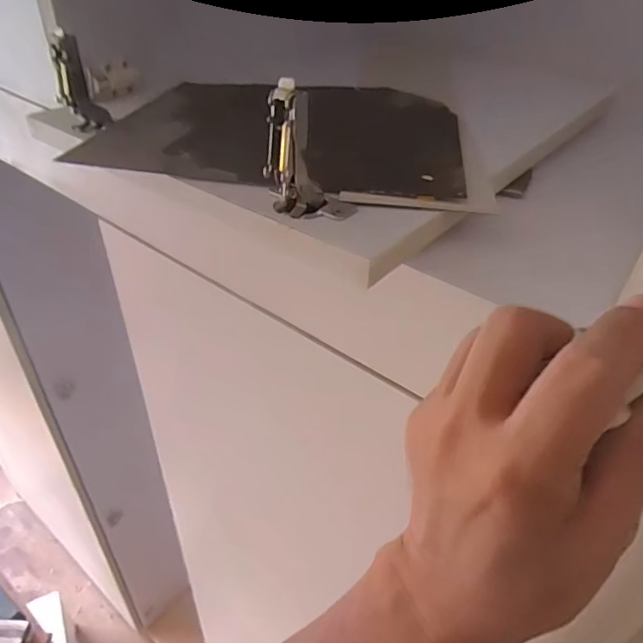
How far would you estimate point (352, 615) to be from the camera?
24.1 centimetres

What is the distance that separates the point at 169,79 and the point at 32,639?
1.36 meters

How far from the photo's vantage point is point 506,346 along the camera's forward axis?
190mm

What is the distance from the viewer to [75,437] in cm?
138.7

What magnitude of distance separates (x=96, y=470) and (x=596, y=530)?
1.54m

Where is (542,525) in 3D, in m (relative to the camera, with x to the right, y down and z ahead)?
(0.076, 0.070, 0.179)

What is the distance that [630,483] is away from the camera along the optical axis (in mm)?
189

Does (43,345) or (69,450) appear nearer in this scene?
(43,345)

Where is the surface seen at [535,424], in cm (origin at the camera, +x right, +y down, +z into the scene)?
(7.0, 3.4, 17.0)

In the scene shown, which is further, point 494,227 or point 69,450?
point 69,450

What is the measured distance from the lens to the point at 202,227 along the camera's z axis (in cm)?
47.0

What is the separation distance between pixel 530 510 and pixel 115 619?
2245 millimetres

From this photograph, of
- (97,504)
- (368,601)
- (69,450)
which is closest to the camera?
(368,601)

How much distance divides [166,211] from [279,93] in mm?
224

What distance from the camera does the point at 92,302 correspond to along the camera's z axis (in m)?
1.32

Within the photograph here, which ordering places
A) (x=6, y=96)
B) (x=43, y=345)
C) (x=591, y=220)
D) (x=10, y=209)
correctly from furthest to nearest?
1. (x=43, y=345)
2. (x=10, y=209)
3. (x=6, y=96)
4. (x=591, y=220)

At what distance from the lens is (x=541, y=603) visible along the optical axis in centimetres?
19.2

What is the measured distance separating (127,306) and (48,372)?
2.433 feet

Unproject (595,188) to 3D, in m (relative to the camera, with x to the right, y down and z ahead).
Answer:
(0.209, -0.101, 0.395)

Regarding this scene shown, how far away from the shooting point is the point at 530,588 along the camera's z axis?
0.618ft

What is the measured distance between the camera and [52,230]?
114.0cm

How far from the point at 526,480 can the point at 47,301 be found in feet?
3.99

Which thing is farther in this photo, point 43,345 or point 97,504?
point 97,504
